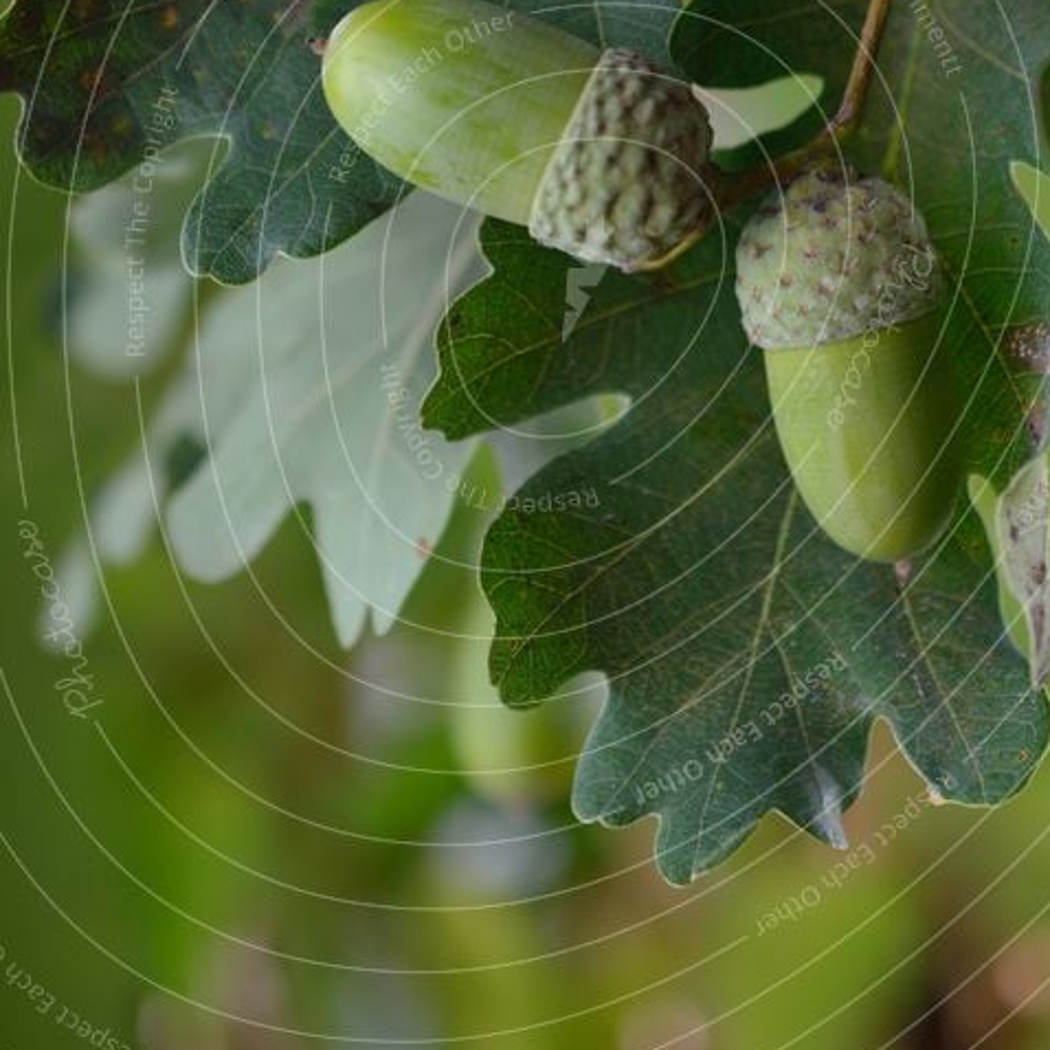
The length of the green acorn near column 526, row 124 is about 2.8 cm.
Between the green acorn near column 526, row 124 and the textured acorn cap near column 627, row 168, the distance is 0.8 cm.
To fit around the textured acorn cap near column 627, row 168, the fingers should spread 1.4 cm.
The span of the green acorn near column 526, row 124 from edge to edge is 1.3 cm.
